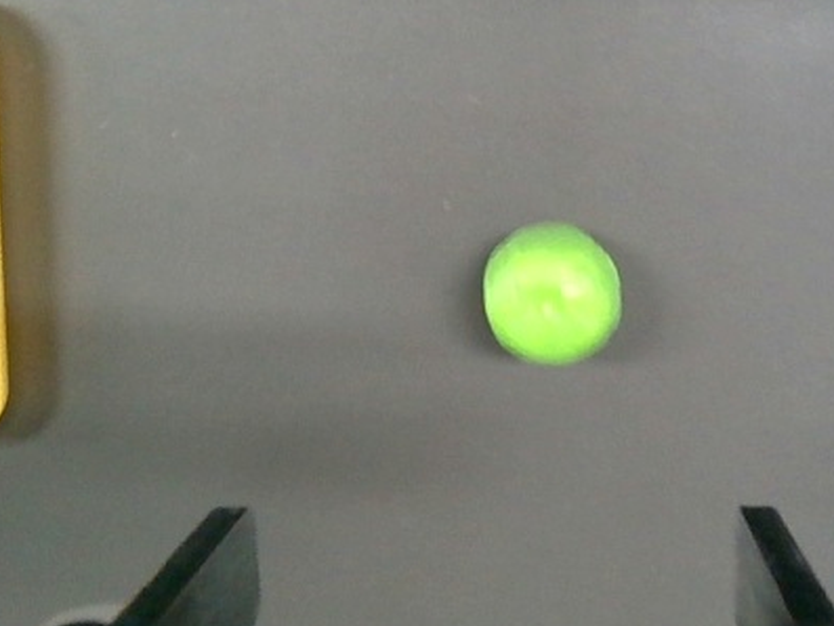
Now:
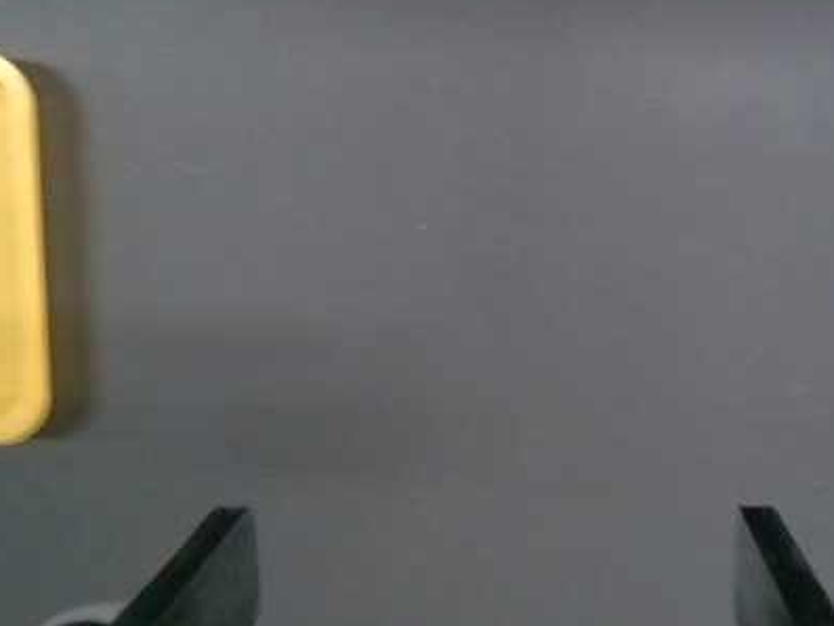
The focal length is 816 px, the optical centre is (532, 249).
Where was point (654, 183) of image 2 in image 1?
[718, 156]
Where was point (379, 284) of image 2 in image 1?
[388, 271]
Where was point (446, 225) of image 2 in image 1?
[469, 203]
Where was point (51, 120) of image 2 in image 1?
[12, 73]
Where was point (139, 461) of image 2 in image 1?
[109, 473]
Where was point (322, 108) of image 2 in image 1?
[325, 61]
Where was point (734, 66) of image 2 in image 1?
[818, 14]
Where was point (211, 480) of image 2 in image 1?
[190, 497]
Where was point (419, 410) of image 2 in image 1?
[433, 422]
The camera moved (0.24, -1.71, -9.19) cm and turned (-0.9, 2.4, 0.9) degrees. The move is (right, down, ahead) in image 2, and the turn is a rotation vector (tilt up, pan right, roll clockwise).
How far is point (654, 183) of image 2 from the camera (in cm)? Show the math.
Same point in image 1: (718, 156)
Lens distortion: small
Corrected for the turn = (718, 156) rotated by (0.9, -2.4, -0.9) degrees = (681, 141)
Disparity in y = 141 − 183 = -42 px
Pixels from centre = 141 − 249 = -108 px
Depth = (focal length × move down − pixels from centre × move ahead) / disparity = (816 × (-1.71) − (-108) × (-9.19)) / (-42) = (-1395.36 − 992.52) / (-42) = -2387.88 / (-42) = 56.9 cm
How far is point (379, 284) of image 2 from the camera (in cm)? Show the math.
Same point in image 1: (388, 271)
Lens distortion: small
Corrected for the turn = (388, 271) rotated by (0.9, -2.4, -0.9) degrees = (353, 261)
Disparity in x = 353 − 379 = -26 px
Pixels from centre = 353 − 532 = -179 px
Depth = (focal length × move right − pixels from centre × move ahead) / disparity = (816 × 0.24 − (-179) × (-9.19)) / (-26) = (195.84 − 1645.01) / (-26) = -1449.17 / (-26) = 55.7 cm
